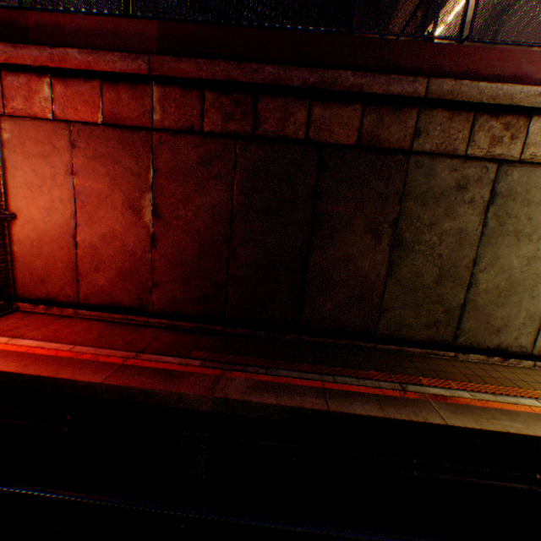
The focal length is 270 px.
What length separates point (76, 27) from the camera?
6.23 meters

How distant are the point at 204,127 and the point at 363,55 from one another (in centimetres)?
392

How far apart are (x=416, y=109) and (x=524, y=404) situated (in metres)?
6.49

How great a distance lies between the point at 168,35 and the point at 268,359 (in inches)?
303

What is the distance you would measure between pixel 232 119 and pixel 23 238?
6.28m

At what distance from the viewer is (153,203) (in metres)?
6.79

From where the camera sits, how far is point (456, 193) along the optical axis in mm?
6348

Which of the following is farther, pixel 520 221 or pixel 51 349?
pixel 520 221

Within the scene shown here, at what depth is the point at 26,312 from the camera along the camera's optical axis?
7254mm

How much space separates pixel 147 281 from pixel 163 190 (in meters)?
2.41

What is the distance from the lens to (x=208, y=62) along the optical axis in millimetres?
5891

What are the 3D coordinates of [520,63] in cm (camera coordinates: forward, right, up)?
(591, 545, 451)

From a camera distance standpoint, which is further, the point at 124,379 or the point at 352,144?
the point at 352,144

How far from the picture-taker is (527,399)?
5492 mm

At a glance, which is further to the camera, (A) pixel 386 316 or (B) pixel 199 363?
(A) pixel 386 316

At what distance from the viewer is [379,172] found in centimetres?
634

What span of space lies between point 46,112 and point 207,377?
7.22 metres

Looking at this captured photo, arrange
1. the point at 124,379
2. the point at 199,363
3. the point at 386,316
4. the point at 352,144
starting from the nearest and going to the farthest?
1. the point at 124,379
2. the point at 199,363
3. the point at 352,144
4. the point at 386,316

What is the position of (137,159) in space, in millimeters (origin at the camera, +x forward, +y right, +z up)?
(6570, -3234, 2700)

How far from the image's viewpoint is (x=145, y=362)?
18.0ft

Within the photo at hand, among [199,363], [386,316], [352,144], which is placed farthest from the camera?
[386,316]

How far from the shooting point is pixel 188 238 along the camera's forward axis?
6.89 meters

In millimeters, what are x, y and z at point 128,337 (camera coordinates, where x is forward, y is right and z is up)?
(6453, -3378, -1603)
